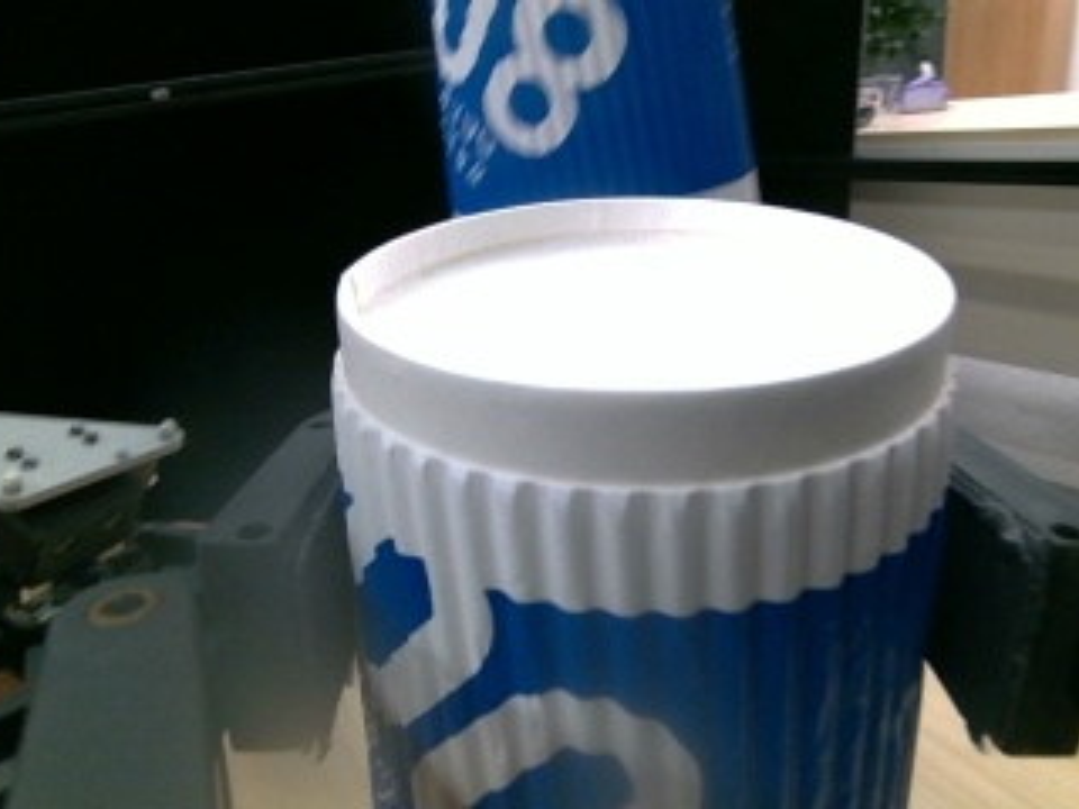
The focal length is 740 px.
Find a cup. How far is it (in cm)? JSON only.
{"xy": [645, 507], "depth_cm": 5.5}
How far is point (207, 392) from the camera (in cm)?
122.3
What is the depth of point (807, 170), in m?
1.39
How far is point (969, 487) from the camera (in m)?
0.08
